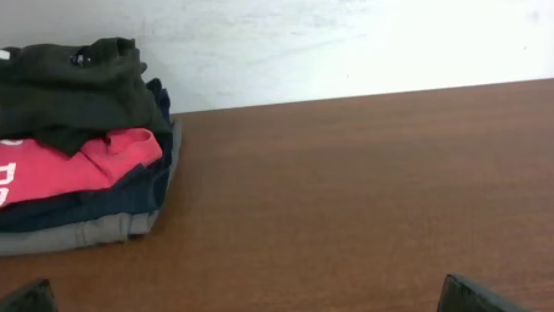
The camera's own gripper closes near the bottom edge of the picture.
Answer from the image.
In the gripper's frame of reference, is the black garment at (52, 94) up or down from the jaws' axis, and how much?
39 mm down

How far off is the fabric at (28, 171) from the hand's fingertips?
approximately 332 mm

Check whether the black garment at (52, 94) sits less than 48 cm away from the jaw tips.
yes

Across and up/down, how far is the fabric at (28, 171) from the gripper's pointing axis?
202 mm left, 96 mm down

